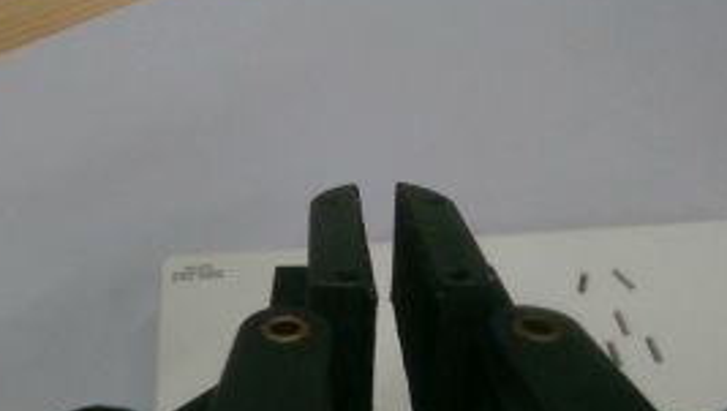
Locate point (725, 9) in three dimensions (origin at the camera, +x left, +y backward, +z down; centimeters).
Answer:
(-19.7, -33.7, -10.7)

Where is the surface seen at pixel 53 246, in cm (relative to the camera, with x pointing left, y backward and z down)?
(10.9, -19.9, 1.4)

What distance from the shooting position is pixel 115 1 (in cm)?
31.0

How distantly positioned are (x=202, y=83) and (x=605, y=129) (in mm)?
179

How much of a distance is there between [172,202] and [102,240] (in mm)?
29

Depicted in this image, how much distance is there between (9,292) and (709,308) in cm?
22.4

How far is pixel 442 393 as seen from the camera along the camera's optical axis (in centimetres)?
8.0

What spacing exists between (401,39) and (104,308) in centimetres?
18.4

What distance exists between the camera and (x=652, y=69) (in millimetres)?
298

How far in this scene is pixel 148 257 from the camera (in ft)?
0.663

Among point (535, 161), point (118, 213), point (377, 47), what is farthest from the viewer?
point (377, 47)

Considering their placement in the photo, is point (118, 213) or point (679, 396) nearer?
point (679, 396)

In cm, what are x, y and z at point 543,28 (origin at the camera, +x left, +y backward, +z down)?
(-9.1, -30.8, -9.0)

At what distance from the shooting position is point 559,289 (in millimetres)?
187

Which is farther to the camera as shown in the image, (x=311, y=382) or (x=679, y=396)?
(x=679, y=396)

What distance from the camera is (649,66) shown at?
0.299 metres

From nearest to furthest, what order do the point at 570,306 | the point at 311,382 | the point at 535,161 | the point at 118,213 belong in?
the point at 311,382
the point at 570,306
the point at 118,213
the point at 535,161

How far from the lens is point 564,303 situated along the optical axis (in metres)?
0.185

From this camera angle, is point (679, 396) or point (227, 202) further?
point (227, 202)

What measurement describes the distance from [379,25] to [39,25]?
0.175 m

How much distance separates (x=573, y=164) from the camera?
254mm

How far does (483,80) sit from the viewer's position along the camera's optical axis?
0.278 m

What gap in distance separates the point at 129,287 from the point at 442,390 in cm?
14.5
